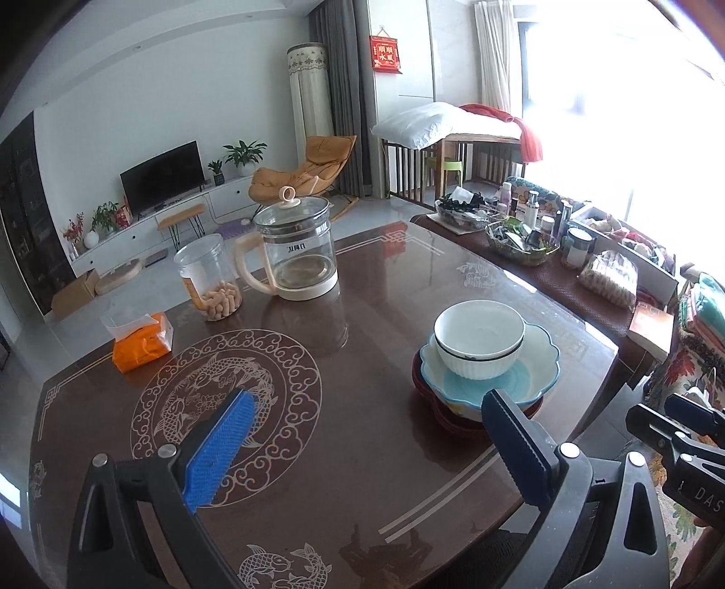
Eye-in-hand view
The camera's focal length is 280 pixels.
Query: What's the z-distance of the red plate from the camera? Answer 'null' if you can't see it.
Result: 12.1 inches
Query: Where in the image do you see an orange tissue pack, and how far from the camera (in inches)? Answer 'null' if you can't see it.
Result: [141, 340], 16.9 inches
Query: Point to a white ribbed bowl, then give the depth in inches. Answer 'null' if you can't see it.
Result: [478, 338], 12.9 inches
